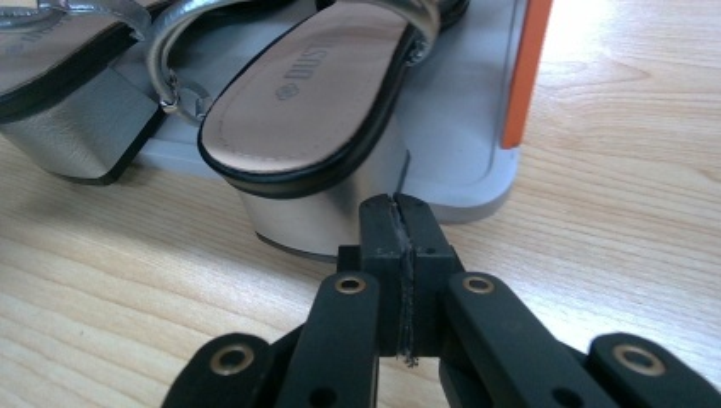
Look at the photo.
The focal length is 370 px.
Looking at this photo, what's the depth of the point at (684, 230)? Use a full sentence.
The depth of the point at (684, 230) is 12.9 cm.
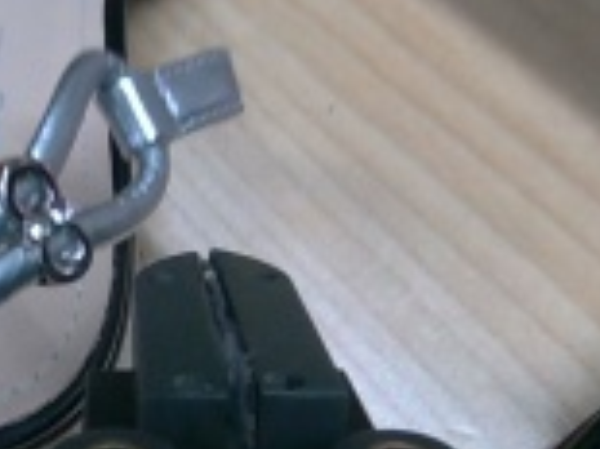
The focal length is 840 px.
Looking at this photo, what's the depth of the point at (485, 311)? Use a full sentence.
The depth of the point at (485, 311) is 18.1 cm.
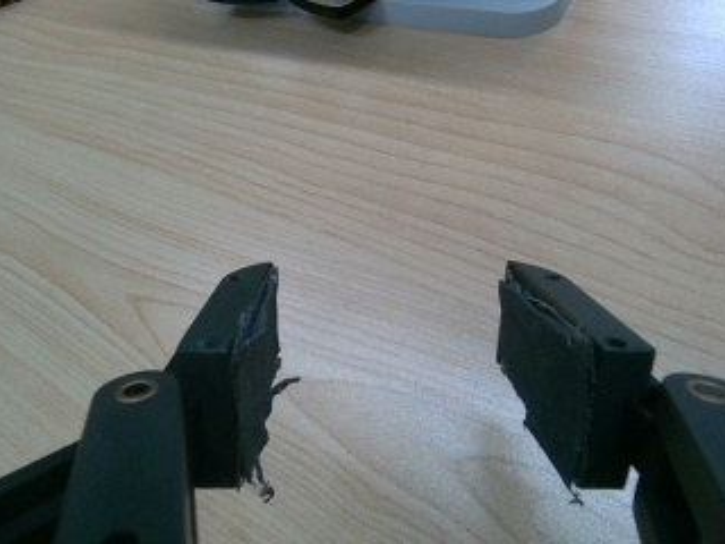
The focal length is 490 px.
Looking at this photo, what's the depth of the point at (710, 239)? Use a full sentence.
The depth of the point at (710, 239) is 15.8 cm.
